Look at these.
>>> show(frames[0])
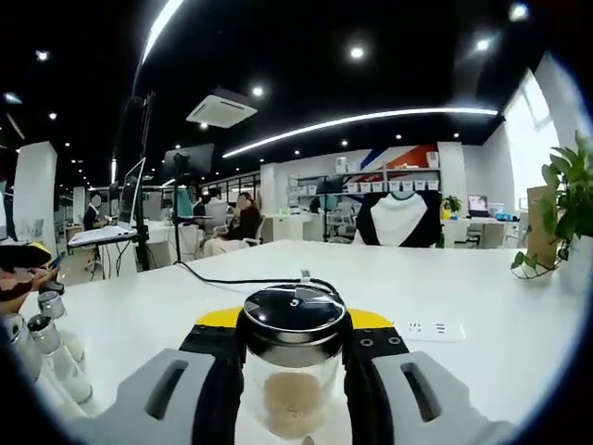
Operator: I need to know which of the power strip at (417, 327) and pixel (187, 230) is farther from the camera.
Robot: pixel (187, 230)
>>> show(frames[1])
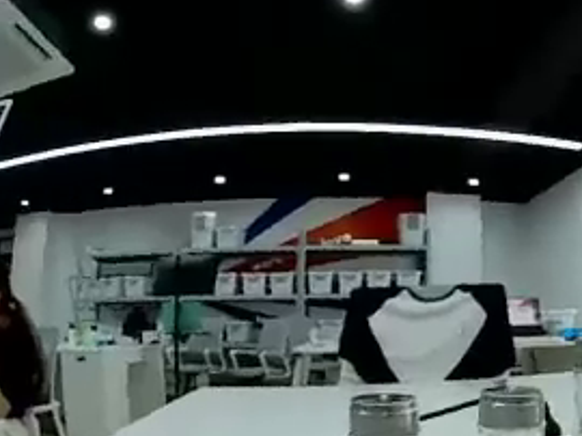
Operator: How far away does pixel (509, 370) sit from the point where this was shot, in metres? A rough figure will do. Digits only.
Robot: 1.0
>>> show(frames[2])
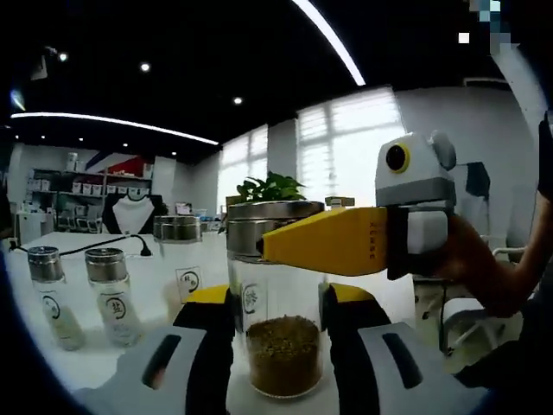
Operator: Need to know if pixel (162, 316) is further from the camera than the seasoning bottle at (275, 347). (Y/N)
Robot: Y.
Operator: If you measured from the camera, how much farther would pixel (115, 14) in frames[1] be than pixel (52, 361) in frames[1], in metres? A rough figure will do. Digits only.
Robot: 1.0
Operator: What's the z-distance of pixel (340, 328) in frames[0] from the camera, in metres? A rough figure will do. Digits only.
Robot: 0.1
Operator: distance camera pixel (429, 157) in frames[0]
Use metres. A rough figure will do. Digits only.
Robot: 3.7
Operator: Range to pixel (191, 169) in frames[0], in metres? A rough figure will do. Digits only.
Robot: 1.7
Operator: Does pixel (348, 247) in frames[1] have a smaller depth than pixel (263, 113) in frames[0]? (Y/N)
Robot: N.
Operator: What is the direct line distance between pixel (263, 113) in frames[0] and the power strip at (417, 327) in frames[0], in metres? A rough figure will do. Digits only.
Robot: 4.1
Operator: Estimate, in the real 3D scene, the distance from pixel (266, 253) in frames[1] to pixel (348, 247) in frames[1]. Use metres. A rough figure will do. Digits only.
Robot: 1.0
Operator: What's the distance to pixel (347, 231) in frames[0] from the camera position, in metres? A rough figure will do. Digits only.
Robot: 4.6
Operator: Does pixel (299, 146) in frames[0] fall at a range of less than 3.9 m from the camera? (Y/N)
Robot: N.
